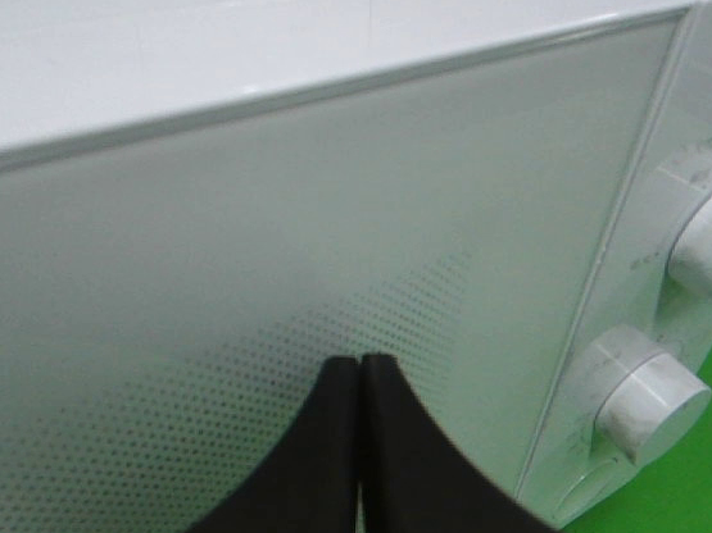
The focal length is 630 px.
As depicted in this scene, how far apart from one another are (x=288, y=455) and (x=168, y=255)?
0.106 feet

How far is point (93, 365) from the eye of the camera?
0.093 m

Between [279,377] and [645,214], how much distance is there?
10.8 cm

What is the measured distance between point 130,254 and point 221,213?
0.014 metres

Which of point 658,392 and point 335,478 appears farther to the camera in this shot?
point 658,392

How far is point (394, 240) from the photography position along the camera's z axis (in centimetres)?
11.5

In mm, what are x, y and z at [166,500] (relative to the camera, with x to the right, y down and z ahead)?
(-34, 42, 118)

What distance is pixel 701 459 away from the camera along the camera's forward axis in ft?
1.142

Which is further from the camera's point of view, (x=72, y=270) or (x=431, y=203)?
(x=431, y=203)

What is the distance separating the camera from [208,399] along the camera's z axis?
11.0 centimetres

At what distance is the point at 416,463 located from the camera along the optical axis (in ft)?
0.267

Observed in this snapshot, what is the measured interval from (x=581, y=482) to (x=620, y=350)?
0.083 m

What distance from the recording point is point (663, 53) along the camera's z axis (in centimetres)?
13.0

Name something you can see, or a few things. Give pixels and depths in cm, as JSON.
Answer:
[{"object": "perforated door panel", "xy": [207, 315], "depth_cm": 10.0}, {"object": "knobs", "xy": [653, 397], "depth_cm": 22.0}]

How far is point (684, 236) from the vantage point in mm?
183

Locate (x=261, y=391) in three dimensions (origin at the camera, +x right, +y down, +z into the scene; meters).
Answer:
(-0.017, 0.023, 0.116)

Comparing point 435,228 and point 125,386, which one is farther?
point 435,228

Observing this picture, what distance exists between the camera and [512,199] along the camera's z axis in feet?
0.424
